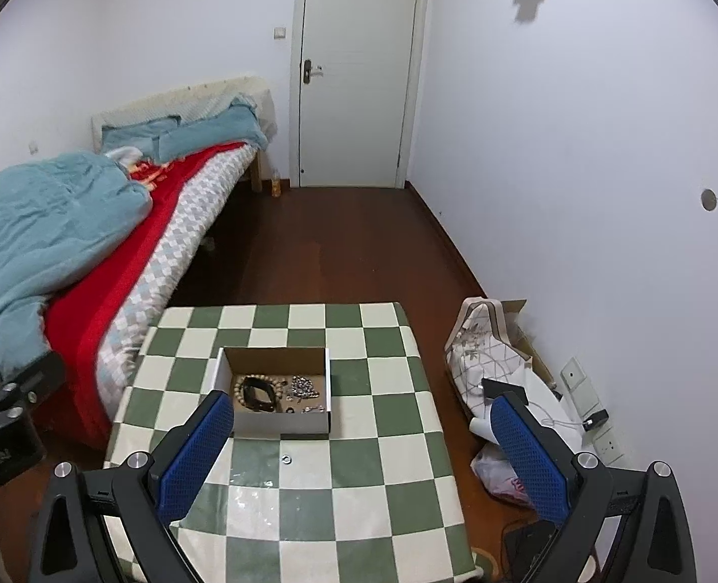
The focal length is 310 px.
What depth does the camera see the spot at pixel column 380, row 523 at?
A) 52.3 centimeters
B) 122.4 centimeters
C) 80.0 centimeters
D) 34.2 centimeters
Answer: D) 34.2 centimeters
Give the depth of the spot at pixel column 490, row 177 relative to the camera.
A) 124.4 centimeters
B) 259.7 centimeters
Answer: A) 124.4 centimeters
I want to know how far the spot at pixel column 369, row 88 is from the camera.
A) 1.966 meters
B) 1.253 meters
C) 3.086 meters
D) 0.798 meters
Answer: A) 1.966 meters
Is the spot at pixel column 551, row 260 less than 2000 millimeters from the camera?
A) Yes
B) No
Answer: A) Yes
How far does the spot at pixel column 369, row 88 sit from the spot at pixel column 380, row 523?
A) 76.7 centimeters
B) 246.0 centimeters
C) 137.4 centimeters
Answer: B) 246.0 centimeters
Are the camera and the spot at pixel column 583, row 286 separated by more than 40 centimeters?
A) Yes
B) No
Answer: A) Yes
